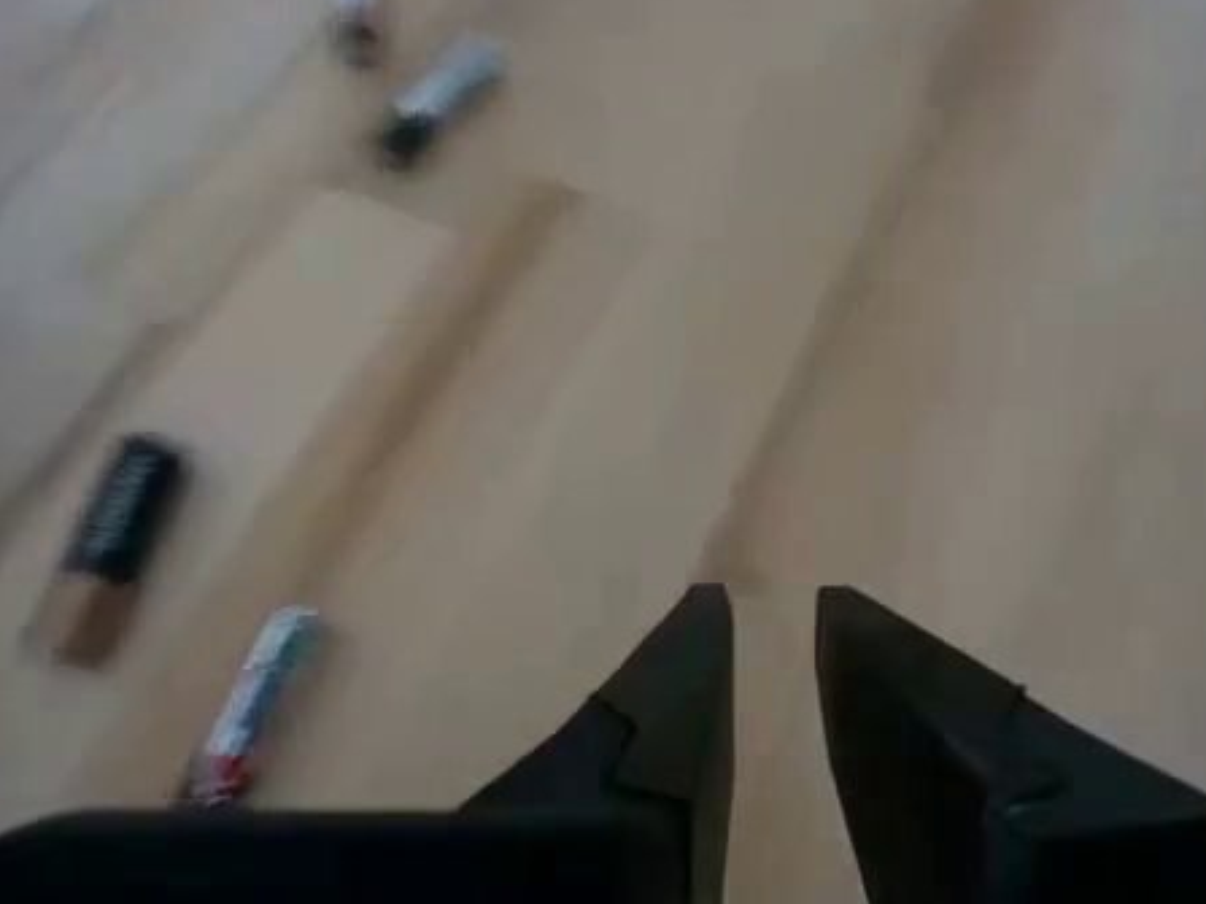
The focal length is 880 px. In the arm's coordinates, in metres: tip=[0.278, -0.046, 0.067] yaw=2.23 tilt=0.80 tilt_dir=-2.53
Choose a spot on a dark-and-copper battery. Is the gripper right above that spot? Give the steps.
Dark-and-copper battery: at (120, 530)
Spot straight below the gripper: (726, 722)
Offset right in the picture ≈ -0.124 m
Offset up in the picture ≈ 0.036 m
Picture right, in the arm's axes = (cos(yaw), sin(yaw)) = (cos(2.23), sin(2.23)) = (-0.612, 0.790)
Picture up, in the arm's axes = (-sin(yaw), cos(yaw)) = (-0.790, -0.612)
Move = offset right * picture right + offset up * picture up = -0.124 * (-0.612, 0.790) + 0.036 * (-0.790, -0.612) = (0.047, -0.120) m
Goal = tip + move = (0.278, -0.046) + (0.047, -0.120) = (0.325, -0.166) m
Distance to move = sqrt(0.047^2 + (-0.120)^2) = 0.129 m
Lined up (within 0.02 m)? 0.129 >= 0.02, so no
